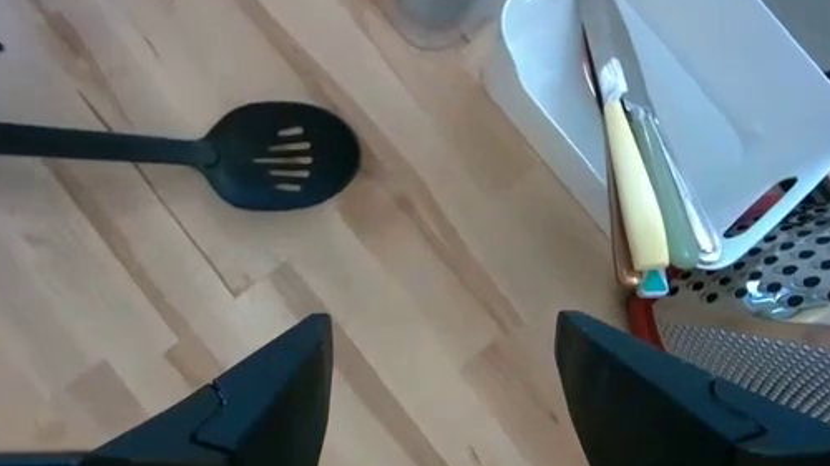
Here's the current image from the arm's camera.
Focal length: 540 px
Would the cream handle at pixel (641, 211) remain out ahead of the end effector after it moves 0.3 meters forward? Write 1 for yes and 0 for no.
0

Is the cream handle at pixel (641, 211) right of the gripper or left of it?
right

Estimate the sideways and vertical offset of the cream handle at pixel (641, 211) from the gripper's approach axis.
0.120 meters right, 0.029 meters down

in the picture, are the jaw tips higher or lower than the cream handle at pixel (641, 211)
lower

